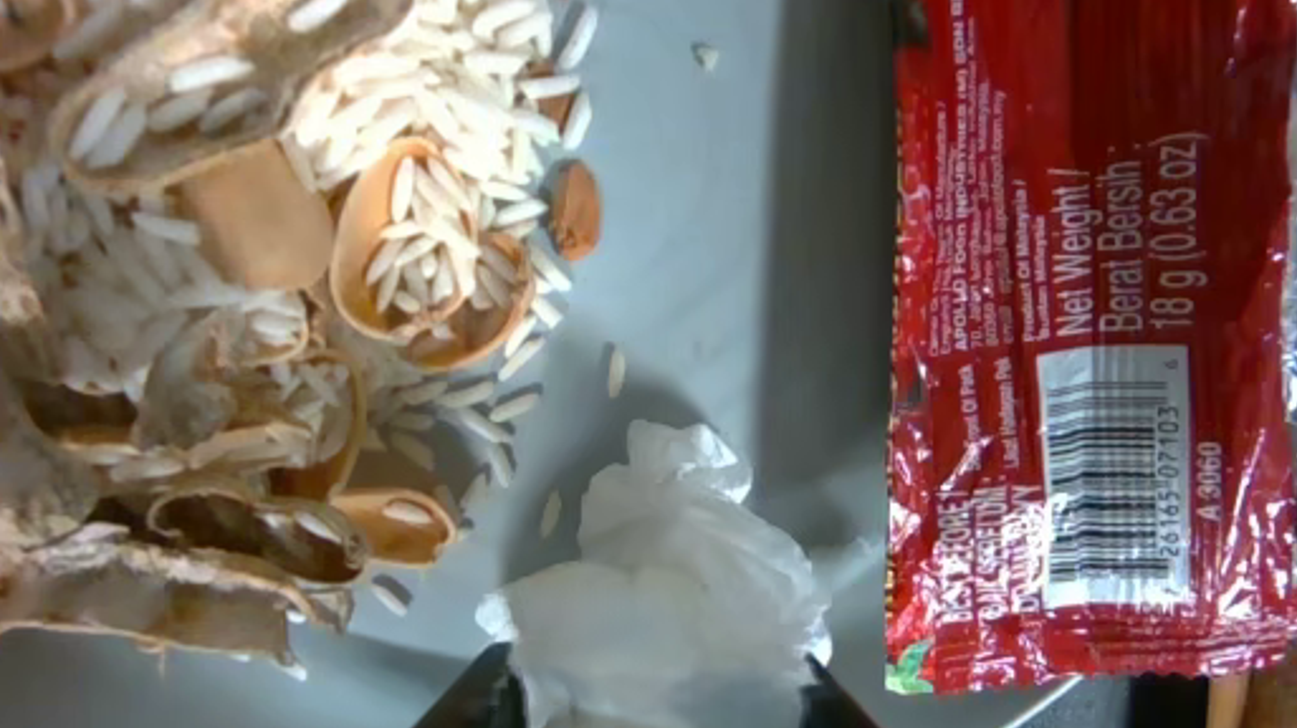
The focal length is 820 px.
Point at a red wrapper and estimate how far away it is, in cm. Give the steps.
Position in the image: (1096, 504)
Edge pixels: (895, 314), (1279, 313)
Size in pixels = √((1279 - 895)² + (314 - 313)²) = 384 px
Physical size ≈ 4.2 cm
Depth = focal length · physical size / size in pixels = 820 · 4.2 / 384 = 9.0 cm
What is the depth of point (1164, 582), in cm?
10.1
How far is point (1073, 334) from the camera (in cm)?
9.6
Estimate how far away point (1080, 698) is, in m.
0.142
